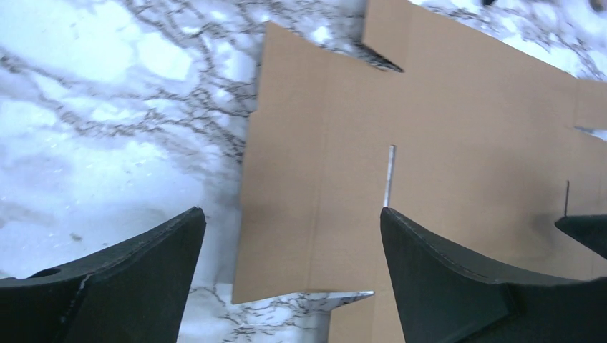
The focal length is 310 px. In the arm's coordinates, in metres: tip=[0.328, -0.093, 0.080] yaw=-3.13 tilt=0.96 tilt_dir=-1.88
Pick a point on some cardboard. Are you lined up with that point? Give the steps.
Cardboard: pixel (479, 112)
Spot straight below the gripper: (255, 204)
Error right in the image: about 0.218 m
Error up in the image: about 0.080 m
Image right, in the arm's axes = (cos(yaw), sin(yaw)) = (cos(-3.13), sin(-3.13)) = (-1.000, -0.012)
Image up, in the arm's axes = (-sin(yaw), cos(yaw)) = (0.012, -1.000)
Move = error right * image right + error up * image up = 0.218 * (-1.000, -0.012) + 0.080 * (0.012, -1.000) = (-0.217, -0.083) m
New position = tip + move = (0.328, -0.093) + (-0.217, -0.083) = (0.111, -0.176) m
Distance to move = sqrt((-0.217)^2 + (-0.083)^2) = 0.232 m
Lined up (within 0.02 m)? 0.232 >= 0.02, so no
